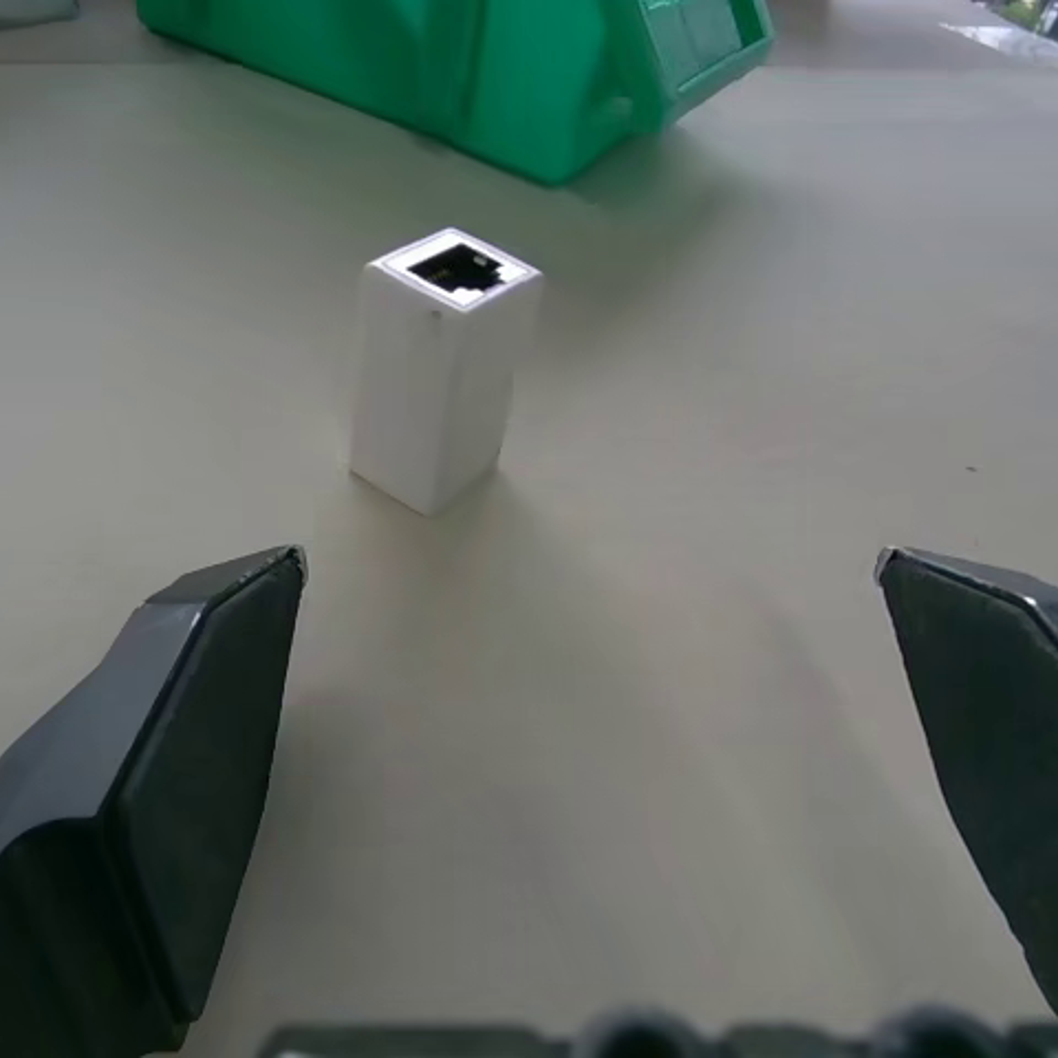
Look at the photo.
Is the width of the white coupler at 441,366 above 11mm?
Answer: Yes.
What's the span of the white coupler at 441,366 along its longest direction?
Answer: 4.1cm.
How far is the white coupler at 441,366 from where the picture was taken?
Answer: 11.5cm.
